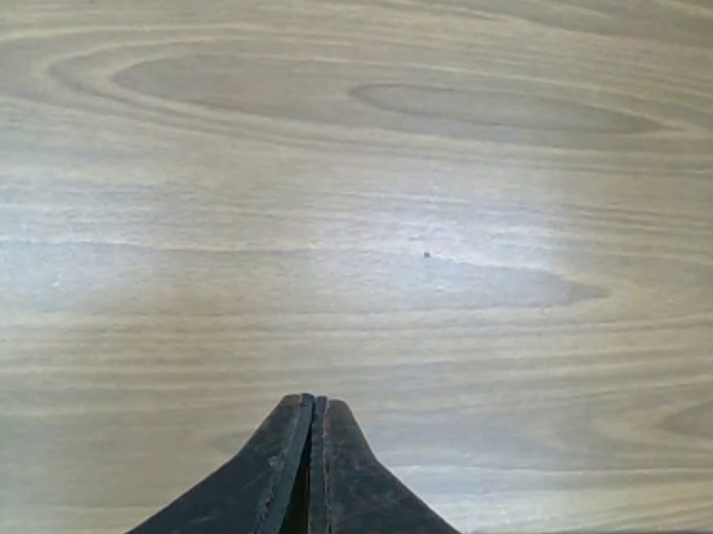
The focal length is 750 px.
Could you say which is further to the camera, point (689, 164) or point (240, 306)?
point (689, 164)

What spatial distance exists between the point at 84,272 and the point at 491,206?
0.17 meters

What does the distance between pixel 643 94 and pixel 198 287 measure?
0.746 ft

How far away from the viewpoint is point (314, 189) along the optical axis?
1.030 feet

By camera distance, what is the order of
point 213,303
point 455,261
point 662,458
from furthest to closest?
point 662,458 → point 455,261 → point 213,303

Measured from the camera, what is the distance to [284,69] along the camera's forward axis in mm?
312

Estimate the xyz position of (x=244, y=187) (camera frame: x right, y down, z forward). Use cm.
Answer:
(-4.6, -3.2, 30.6)

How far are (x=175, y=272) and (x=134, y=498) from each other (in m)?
0.09

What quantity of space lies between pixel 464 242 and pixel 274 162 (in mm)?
90

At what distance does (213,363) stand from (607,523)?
0.20m

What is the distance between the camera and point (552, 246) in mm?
345

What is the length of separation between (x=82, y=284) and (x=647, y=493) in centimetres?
27.8

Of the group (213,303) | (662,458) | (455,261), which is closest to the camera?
(213,303)

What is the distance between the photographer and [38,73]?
285 mm

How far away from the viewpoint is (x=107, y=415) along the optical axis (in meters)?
0.29

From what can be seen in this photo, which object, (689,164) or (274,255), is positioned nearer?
(274,255)

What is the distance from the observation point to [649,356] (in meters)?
0.36

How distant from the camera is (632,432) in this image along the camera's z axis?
354mm

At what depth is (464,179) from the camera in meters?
0.33

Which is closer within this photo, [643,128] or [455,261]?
[455,261]

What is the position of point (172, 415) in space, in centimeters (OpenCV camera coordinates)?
(-7.4, 6.0, 29.4)

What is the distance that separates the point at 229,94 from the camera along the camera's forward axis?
0.30 meters

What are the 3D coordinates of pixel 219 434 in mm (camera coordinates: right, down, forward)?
(-56, 68, 299)
